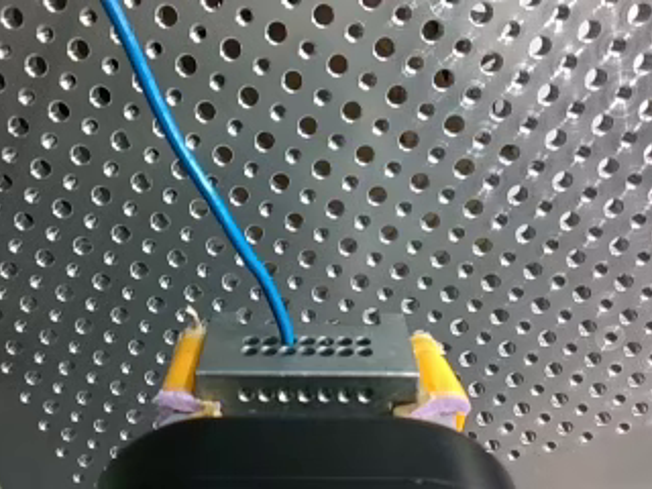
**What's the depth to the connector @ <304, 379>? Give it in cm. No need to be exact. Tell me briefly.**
It's 11 cm away.

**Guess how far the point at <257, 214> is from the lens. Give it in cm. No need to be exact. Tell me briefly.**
It's roughly 29 cm from the lens.

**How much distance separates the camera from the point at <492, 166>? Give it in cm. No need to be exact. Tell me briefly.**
28 cm from the camera.

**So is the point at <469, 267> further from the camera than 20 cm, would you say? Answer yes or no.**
yes

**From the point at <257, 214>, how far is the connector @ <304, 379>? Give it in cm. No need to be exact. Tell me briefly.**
It comes to 18 cm.

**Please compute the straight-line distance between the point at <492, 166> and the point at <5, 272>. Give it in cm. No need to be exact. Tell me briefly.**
Roughly 24 cm.

